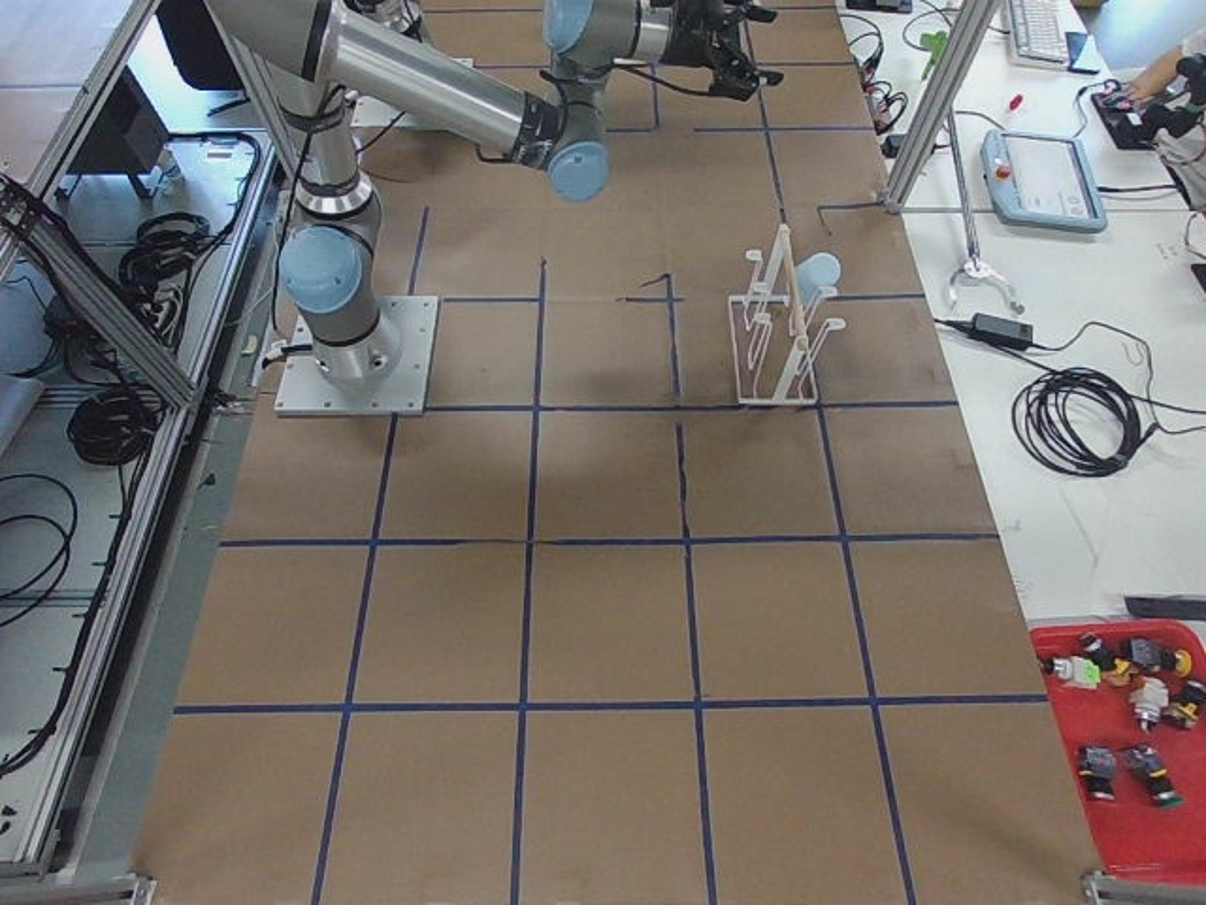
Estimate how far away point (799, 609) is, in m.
1.006
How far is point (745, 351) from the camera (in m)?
1.230
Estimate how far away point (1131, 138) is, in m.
1.603
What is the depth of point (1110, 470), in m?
1.187
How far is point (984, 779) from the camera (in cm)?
89.2
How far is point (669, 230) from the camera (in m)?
1.383
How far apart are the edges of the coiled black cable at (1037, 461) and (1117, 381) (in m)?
0.233
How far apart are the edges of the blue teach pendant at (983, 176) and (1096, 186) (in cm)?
23.3
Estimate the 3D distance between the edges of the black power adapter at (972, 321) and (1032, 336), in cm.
11.4
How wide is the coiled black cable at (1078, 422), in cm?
20.3
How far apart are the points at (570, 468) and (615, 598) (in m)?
0.226
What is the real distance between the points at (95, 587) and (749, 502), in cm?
161.6
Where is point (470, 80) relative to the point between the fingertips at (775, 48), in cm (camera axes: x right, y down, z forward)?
-39.0, 13.5, -17.5
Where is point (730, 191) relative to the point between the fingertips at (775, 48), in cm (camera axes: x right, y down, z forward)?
2.6, 2.6, 47.9
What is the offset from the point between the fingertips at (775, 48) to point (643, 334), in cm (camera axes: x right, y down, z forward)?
-16.5, 35.1, 29.6
